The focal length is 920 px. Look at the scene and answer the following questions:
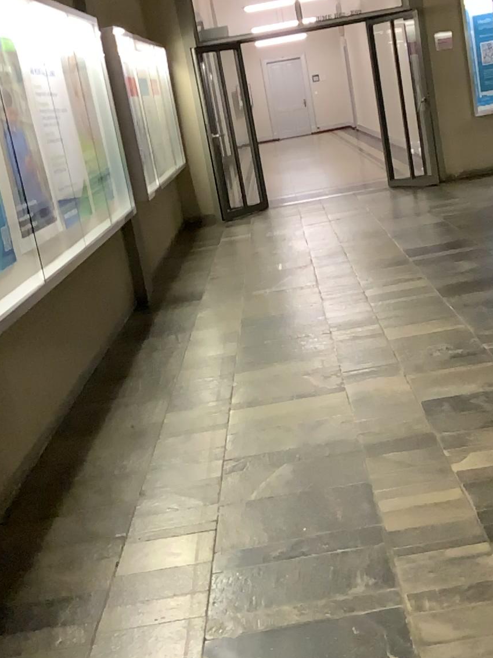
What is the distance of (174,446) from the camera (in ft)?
13.7

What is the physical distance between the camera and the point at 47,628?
9.45 ft

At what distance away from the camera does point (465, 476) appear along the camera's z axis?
132 inches

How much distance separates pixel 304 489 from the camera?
11.5ft

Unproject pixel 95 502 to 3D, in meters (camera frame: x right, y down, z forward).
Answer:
(-0.59, 0.68, 3.73)

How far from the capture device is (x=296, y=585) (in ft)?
9.38

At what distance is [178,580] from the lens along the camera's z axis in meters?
3.01

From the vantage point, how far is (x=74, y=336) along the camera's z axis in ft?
16.5

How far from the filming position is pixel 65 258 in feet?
15.6

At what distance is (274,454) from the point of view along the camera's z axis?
3.89m
